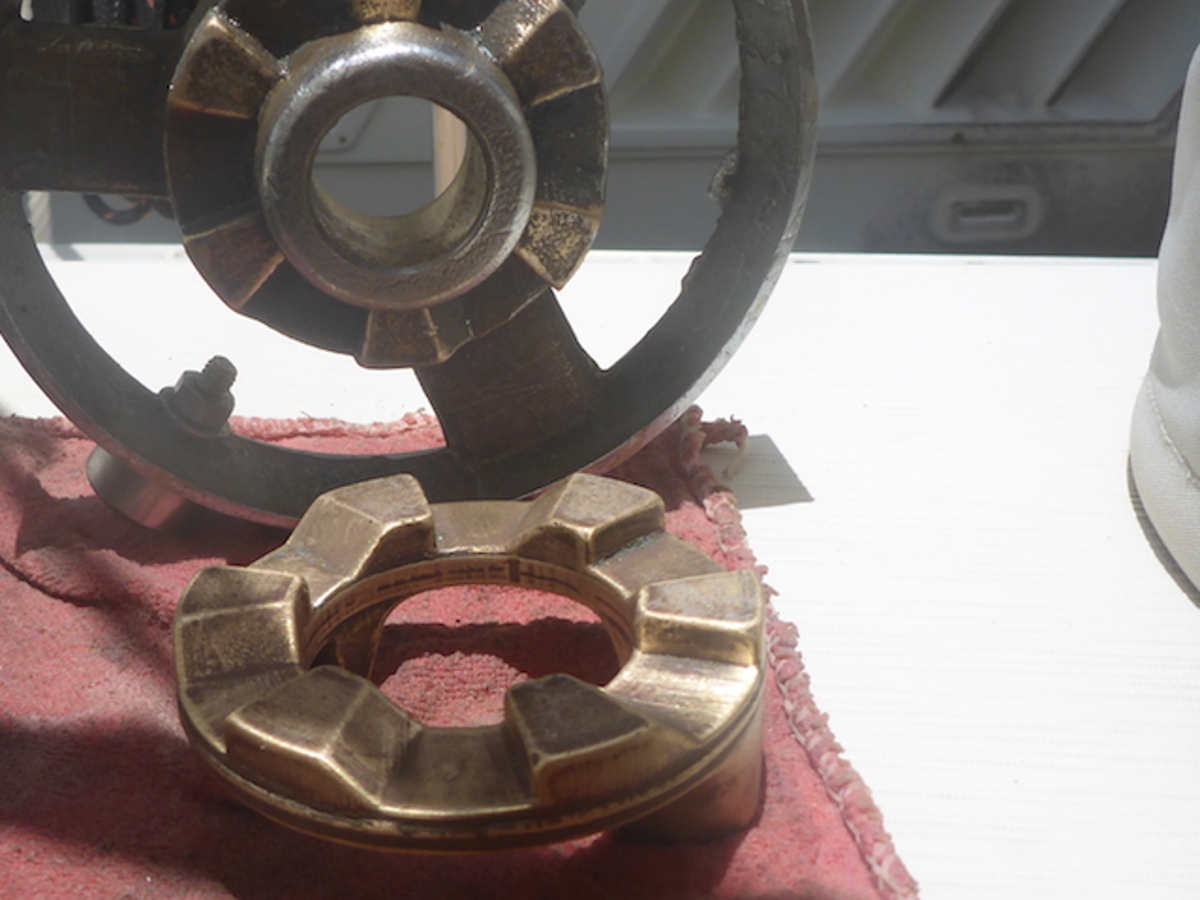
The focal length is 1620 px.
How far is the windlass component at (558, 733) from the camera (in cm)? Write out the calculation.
Opposite edges: (175, 662), (768, 665)
True size ≈ 9.0 cm
Size in pixels = sqrt((768 - 175)^2 + (665 - 662)^2) = 593 px
Depth = focal length * true size / size in pixels = 1620 * 9.0 / 593 = 24.6 cm
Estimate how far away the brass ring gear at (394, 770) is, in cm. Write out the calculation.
Opposite edges: (175, 663), (765, 663)
True size ≈ 8.9 cm
Size in pixels = 765 - 175 = 590 px
Depth = focal length * true size / size in pixels = 1620 * 8.9 / 590 = 24.4 cm
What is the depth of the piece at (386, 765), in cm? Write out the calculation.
Opposite edges: (173, 661), (765, 661)
True size ≈ 9.0 cm
Size in pixels = 765 - 173 = 592 px
Depth = focal length * true size / size in pixels = 1620 * 9.0 / 592 = 24.6 cm
